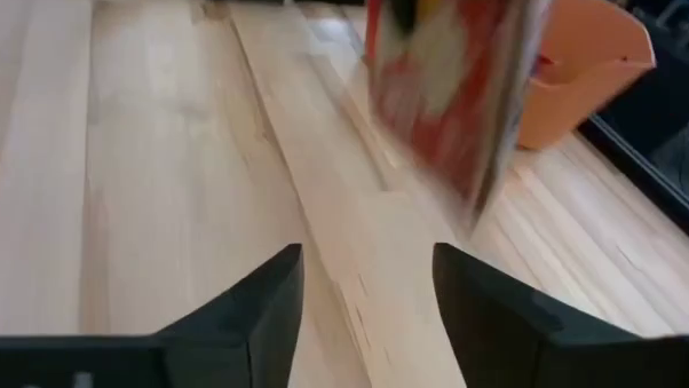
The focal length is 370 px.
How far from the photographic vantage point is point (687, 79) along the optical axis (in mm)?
1798

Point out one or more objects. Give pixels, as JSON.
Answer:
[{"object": "held bag", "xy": [456, 78]}, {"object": "basket", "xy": [580, 64]}]

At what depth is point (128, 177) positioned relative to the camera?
24.9cm

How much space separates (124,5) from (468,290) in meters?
0.46

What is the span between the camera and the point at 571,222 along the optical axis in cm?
35.0

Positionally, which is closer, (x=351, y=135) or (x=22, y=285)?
(x=22, y=285)

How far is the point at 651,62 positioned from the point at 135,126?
44.0 centimetres

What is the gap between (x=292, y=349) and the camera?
0.286 feet

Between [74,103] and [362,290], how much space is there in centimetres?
26.0

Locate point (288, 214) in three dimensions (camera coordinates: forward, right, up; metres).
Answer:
(0.266, -0.040, -0.015)

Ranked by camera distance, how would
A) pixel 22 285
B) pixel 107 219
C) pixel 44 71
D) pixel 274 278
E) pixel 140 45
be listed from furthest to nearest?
pixel 140 45 > pixel 44 71 > pixel 107 219 > pixel 22 285 > pixel 274 278

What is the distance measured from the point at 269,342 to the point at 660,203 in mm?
490

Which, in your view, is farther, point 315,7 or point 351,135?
point 315,7

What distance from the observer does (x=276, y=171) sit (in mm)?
290

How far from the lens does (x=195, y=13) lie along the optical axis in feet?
1.35

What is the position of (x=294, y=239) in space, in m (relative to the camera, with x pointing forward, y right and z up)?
(0.253, -0.034, -0.031)

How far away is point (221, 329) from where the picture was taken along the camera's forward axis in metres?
0.06

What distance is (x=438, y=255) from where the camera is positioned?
10.1cm
